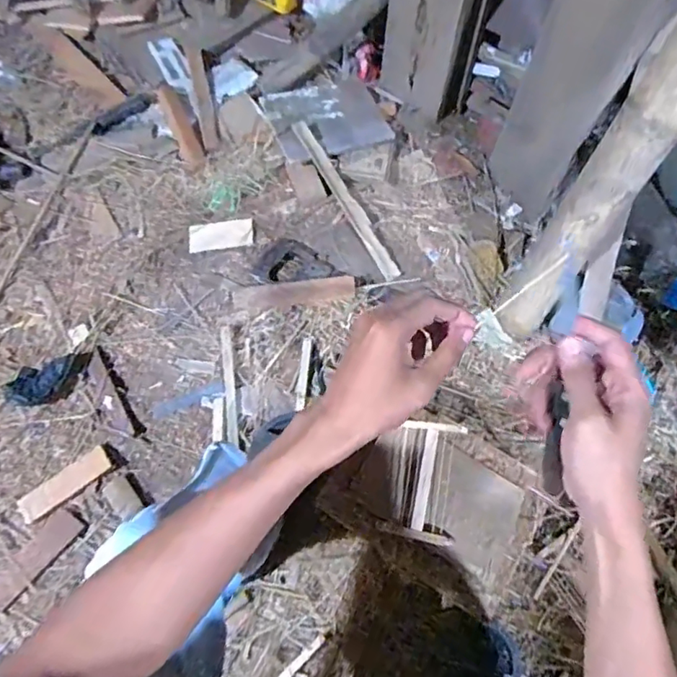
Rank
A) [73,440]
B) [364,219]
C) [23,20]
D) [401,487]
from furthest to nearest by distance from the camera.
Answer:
[23,20] → [364,219] → [73,440] → [401,487]

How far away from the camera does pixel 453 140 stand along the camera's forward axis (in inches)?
44.04

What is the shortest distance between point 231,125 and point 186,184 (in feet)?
0.519

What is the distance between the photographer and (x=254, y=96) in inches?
45.53

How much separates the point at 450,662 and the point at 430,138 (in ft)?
3.116

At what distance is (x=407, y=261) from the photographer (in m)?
1.032

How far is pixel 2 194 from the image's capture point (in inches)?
42.81

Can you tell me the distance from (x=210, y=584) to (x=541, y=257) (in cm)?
65.8

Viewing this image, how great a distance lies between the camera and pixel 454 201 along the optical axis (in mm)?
1074

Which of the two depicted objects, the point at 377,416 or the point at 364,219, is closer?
the point at 377,416

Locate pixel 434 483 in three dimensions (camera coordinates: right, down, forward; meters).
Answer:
(0.119, 0.175, 0.661)

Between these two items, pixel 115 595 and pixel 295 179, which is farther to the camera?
pixel 295 179

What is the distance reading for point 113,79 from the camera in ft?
4.042

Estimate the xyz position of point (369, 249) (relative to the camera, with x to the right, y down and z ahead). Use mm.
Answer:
(63, -173, 1025)

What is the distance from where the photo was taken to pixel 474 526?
65.2 centimetres

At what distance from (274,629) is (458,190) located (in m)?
0.841

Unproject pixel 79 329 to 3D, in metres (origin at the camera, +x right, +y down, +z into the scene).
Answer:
(-0.449, -0.020, 0.996)

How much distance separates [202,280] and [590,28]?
78.2 centimetres

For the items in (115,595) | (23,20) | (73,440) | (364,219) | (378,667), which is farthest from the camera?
(23,20)

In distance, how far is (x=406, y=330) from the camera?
0.359 metres

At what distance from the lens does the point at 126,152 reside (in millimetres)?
1127

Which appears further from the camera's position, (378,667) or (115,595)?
(378,667)

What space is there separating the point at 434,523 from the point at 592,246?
0.474 metres
